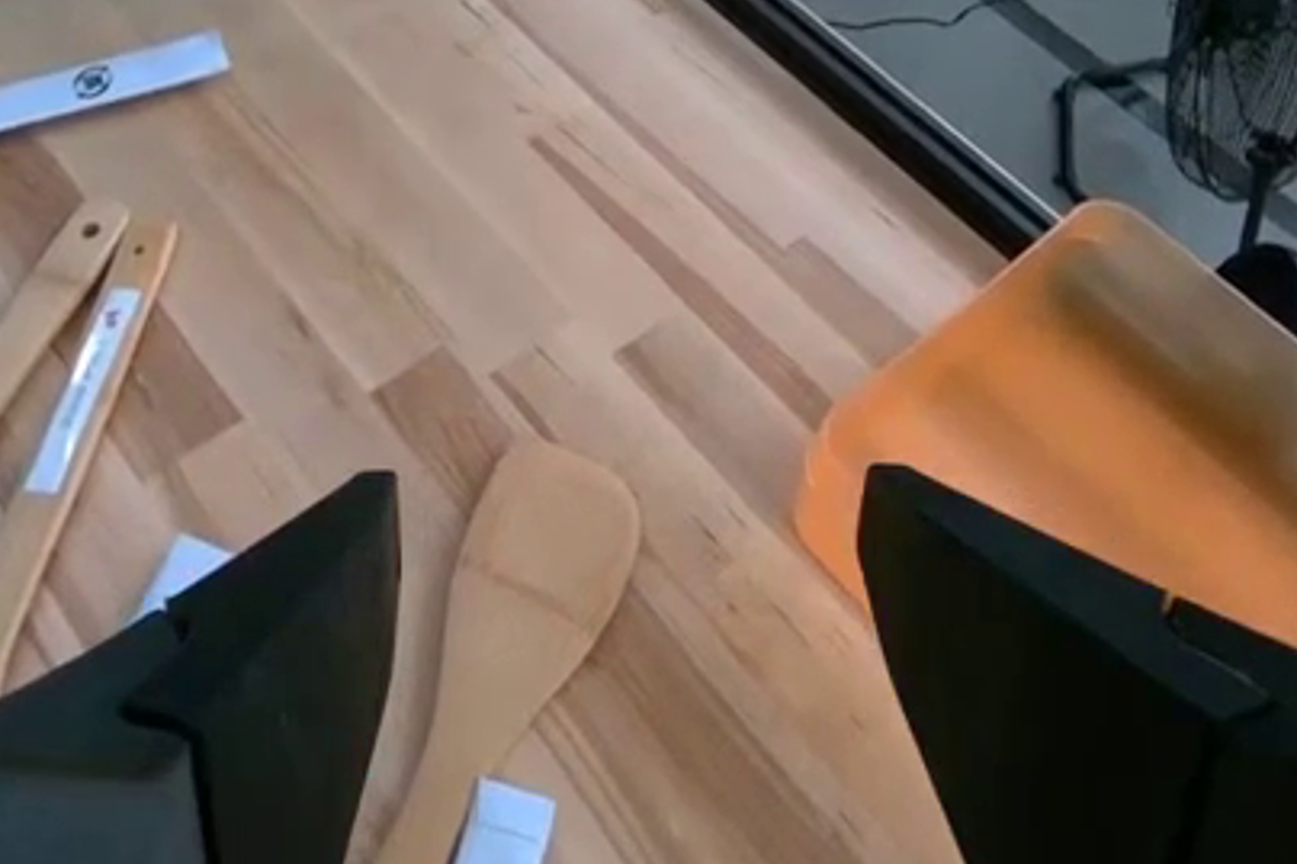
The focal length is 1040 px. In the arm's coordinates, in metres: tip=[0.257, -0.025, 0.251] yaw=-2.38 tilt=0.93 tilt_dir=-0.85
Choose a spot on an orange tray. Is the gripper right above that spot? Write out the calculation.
Orange tray: at (1109, 473)
Where the gripper would land: (538, 827)
Error right in the picture ≈ 0.234 m
Error up in the picture ≈ 0.134 m
Picture right, in the arm's axes = (cos(yaw), sin(yaw)) = (cos(-2.38), sin(-2.38)) = (-0.724, -0.690)
Picture up, in the arm's axes = (-sin(yaw), cos(yaw)) = (0.690, -0.724)
Move = error right * picture right + error up * picture up = 0.234 * (-0.724, -0.690) + 0.134 * (0.690, -0.724) = (-0.077, -0.258) m
New position = tip + move = (0.257, -0.025) + (-0.077, -0.258) = (0.180, -0.283) m
Distance to move = sqrt((-0.077)^2 + (-0.258)^2) = 0.269 m
Lined up (within 0.02 m)? 0.269 >= 0.02, so no
